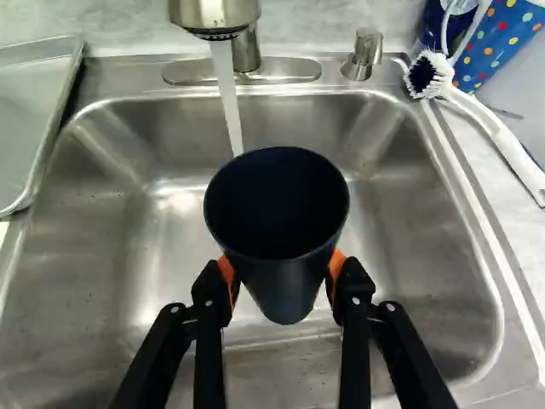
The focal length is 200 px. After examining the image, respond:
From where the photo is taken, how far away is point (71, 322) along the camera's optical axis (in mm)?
257

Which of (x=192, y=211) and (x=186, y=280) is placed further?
(x=192, y=211)

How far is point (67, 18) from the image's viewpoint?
0.294 meters

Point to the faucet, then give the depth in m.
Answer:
(212, 13), 0.097 m

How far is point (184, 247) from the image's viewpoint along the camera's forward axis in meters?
0.428

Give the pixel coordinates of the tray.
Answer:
(26, 128)

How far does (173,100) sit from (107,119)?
0.107 metres

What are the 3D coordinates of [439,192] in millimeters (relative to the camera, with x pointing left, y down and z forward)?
(-228, -29, 289)

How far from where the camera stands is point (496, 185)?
0.279 meters

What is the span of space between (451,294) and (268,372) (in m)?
0.279

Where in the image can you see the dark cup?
[285,280]

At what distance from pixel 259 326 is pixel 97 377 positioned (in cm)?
23.6

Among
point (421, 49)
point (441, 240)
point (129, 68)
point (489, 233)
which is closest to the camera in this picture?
point (489, 233)

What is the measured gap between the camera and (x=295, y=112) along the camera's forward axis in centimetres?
35.8

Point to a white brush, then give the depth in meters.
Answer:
(476, 110), 0.304 meters

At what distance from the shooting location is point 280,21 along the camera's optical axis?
1.129ft

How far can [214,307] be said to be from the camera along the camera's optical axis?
0.390 feet

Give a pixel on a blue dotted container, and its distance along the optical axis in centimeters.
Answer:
[502, 43], 25.8 centimeters

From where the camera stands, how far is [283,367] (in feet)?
0.981

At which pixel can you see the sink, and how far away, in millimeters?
(409,256), 353 millimeters

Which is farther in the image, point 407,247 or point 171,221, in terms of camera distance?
point 171,221

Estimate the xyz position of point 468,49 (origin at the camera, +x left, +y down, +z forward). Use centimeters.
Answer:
(-28.3, -24.4, 29.2)

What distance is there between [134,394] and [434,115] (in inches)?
18.04
